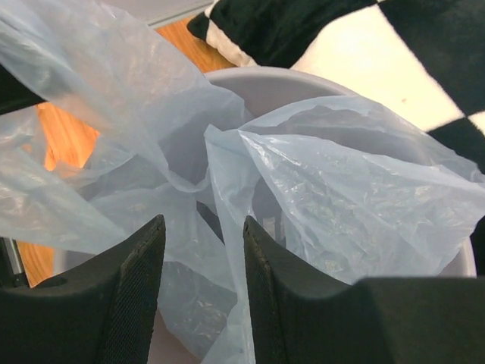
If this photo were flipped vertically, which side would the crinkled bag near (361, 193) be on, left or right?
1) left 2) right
2)
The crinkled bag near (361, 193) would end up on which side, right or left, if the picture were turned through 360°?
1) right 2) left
1)
